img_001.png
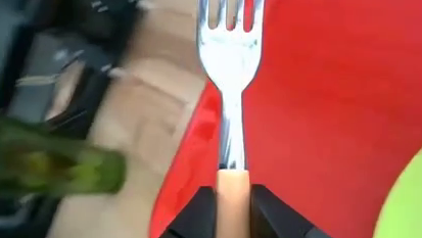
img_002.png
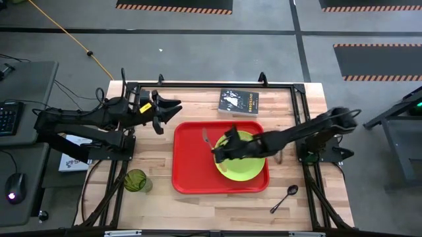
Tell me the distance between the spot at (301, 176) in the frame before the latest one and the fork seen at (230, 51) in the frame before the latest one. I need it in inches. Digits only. 7.3
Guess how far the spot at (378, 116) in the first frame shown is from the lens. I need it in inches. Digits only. 9.9
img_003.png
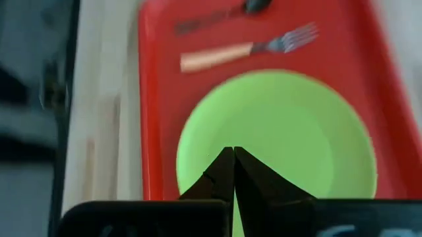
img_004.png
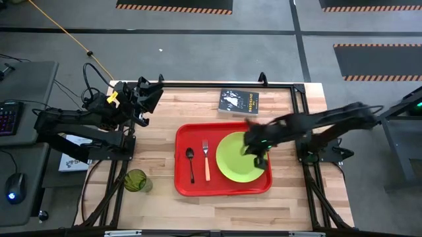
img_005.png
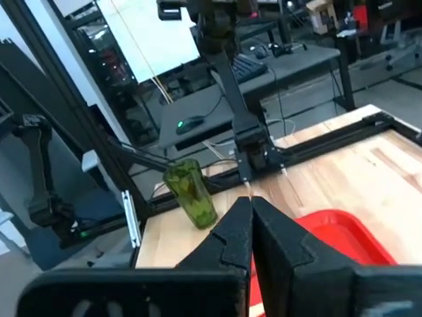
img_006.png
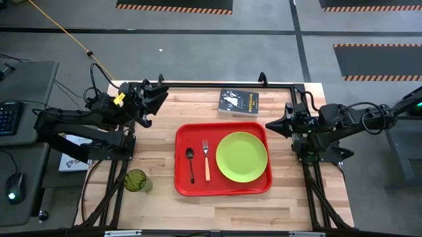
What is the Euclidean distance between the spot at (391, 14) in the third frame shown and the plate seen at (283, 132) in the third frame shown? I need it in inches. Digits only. 9.4
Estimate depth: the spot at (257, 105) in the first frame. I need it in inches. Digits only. 12.8
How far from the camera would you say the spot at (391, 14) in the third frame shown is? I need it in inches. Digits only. 12.3
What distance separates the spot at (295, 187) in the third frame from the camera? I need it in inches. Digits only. 2.6
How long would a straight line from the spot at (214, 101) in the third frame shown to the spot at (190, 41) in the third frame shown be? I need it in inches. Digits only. 4.8
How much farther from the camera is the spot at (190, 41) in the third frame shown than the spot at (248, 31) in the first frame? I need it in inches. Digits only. 9.2
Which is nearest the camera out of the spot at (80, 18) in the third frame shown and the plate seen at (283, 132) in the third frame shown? plate seen at (283, 132) in the third frame shown
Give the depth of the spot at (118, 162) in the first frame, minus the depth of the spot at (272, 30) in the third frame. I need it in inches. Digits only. 4.5
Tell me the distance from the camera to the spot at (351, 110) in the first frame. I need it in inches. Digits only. 10.5
